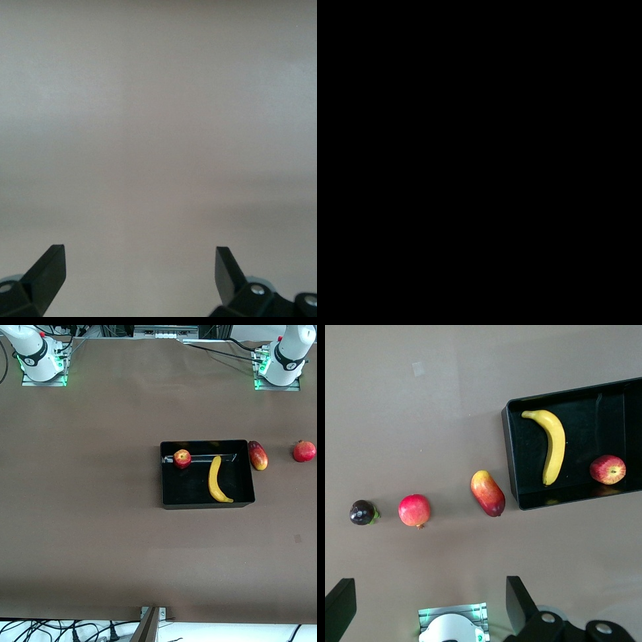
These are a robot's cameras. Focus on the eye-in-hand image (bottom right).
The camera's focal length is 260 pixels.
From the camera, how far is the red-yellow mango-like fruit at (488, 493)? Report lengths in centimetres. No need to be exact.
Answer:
Roughly 61 centimetres
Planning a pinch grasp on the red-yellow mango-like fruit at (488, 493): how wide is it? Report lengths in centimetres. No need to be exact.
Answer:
Roughly 6 centimetres
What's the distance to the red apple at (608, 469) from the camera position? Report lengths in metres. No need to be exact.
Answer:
Roughly 0.59 metres
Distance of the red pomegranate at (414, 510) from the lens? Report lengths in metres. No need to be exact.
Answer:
Roughly 0.61 metres
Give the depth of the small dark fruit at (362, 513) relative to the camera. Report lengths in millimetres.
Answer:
Roughly 616 millimetres
